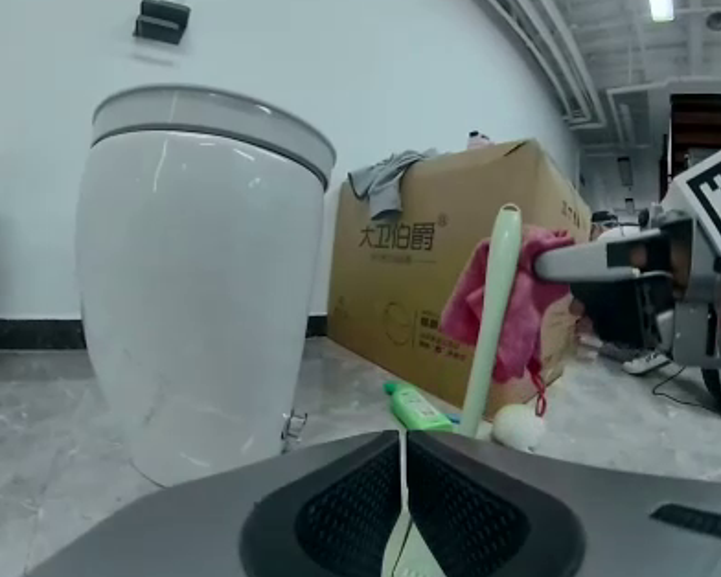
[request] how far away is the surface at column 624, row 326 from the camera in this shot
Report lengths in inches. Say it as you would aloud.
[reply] Seven inches
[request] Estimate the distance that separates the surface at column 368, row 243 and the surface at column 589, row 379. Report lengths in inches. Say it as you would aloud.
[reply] Thirty-eight inches
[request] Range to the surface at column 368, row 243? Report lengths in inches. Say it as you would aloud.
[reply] Thirty-six inches
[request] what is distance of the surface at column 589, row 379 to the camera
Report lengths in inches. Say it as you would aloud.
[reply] Thirty-one inches
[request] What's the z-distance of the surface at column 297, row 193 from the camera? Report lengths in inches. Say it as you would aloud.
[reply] Twelve inches
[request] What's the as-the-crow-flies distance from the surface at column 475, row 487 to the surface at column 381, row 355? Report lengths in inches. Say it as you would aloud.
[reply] Thirty-two inches
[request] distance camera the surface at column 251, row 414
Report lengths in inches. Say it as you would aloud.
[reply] Thirteen inches
